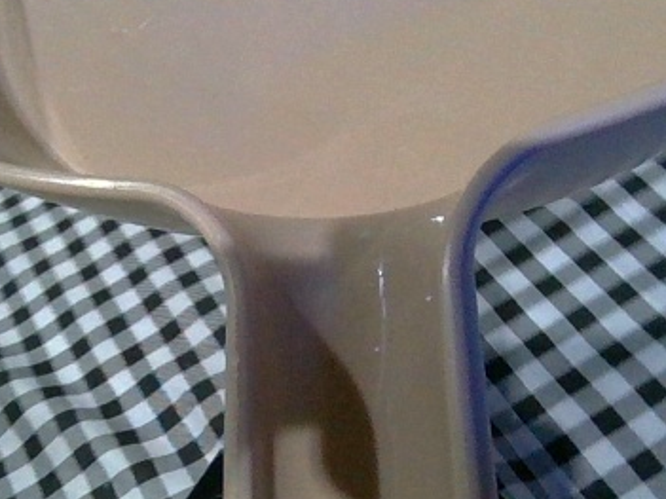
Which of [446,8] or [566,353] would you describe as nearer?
[446,8]

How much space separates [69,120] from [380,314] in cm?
12.0

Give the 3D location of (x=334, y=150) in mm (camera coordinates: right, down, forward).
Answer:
(0, -21, 168)

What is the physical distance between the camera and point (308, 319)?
3.64 inches

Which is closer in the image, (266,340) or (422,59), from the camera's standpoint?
(266,340)

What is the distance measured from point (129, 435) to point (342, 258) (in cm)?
26.6

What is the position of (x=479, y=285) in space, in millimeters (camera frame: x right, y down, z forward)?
(65, 17, 347)

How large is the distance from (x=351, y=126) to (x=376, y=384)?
91mm

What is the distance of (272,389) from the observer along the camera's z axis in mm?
84

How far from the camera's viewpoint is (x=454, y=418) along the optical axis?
0.078m

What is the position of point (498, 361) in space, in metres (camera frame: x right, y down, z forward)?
(0.069, 0.047, 0.322)

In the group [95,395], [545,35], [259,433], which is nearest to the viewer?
[259,433]

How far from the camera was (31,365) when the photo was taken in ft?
1.198

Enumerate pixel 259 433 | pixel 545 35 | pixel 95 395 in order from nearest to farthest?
1. pixel 259 433
2. pixel 545 35
3. pixel 95 395

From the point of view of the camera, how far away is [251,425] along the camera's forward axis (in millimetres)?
81

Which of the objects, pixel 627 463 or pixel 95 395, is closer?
pixel 627 463

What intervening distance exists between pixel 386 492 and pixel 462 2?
0.125m

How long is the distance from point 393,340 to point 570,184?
0.119 ft

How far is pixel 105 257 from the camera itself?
40.2cm

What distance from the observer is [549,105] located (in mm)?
161

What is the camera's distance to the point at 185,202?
9.4 centimetres

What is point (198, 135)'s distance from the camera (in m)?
0.176

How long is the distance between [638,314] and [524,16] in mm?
190
